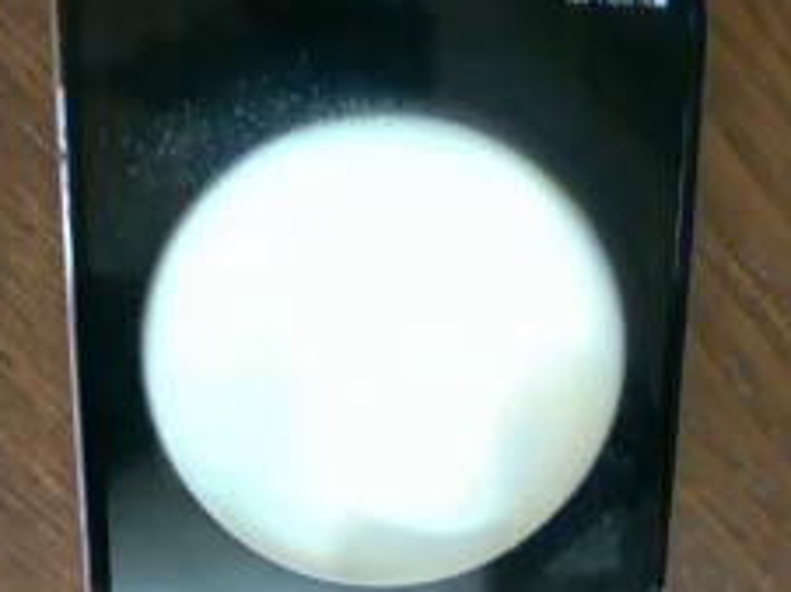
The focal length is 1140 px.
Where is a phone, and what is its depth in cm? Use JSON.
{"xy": [376, 110], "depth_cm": 12.9}
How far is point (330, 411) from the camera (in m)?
0.136
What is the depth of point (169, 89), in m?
0.127
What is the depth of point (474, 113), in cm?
13.1
